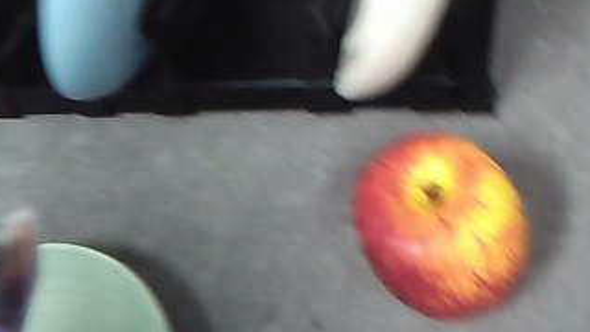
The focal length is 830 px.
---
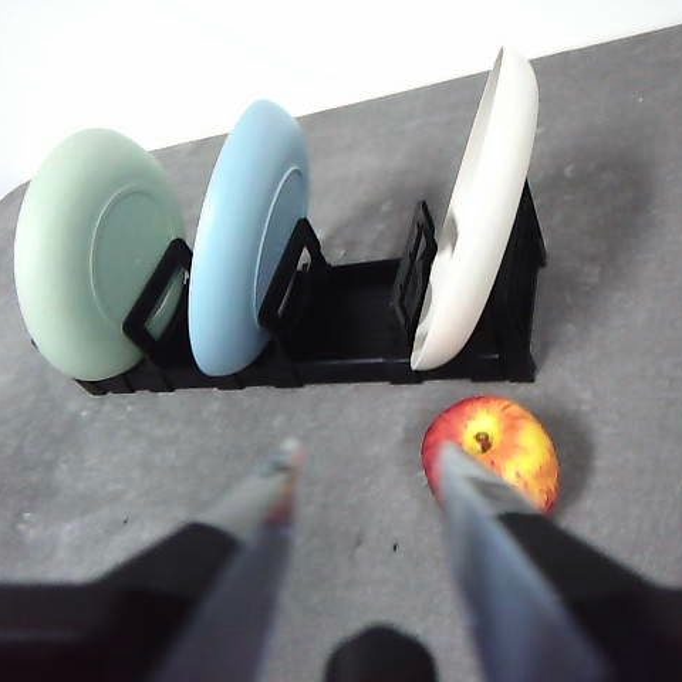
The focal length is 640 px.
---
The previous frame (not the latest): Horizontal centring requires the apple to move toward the left.
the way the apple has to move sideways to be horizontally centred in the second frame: left.
